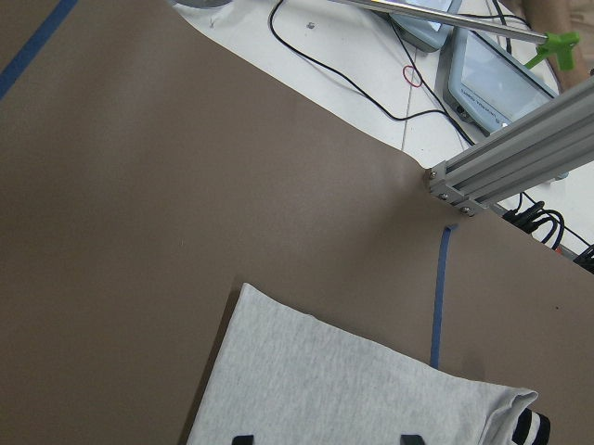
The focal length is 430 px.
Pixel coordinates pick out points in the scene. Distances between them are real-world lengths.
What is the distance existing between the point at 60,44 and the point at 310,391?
1.040 feet

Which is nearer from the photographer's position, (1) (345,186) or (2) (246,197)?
(2) (246,197)

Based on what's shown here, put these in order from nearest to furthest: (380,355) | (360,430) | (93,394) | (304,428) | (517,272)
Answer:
(93,394)
(304,428)
(360,430)
(380,355)
(517,272)

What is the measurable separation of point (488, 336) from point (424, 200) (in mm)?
151

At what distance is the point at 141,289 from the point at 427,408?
25.5cm

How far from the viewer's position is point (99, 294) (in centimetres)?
27.5

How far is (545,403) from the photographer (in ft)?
1.453

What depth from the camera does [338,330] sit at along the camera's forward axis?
1.141ft

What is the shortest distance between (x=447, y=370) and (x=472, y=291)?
9.3cm

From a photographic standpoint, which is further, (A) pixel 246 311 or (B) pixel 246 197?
(B) pixel 246 197

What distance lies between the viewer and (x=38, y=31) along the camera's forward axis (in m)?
0.313

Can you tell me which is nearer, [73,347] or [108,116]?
[73,347]

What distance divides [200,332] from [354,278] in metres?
0.144

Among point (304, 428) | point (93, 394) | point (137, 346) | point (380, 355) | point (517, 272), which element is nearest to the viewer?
point (93, 394)

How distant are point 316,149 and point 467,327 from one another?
228 millimetres

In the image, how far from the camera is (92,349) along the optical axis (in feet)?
0.860

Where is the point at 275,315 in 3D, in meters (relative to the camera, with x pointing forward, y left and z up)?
(0.325, 0.017, -0.068)

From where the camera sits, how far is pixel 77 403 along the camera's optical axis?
0.816 ft

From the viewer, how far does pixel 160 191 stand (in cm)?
31.8

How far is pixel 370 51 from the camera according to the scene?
67.8cm

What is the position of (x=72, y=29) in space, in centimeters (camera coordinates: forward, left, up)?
(32.8, 17.1, 15.0)

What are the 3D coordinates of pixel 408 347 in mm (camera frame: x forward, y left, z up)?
(382, -98, -108)

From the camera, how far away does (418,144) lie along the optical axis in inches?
25.91
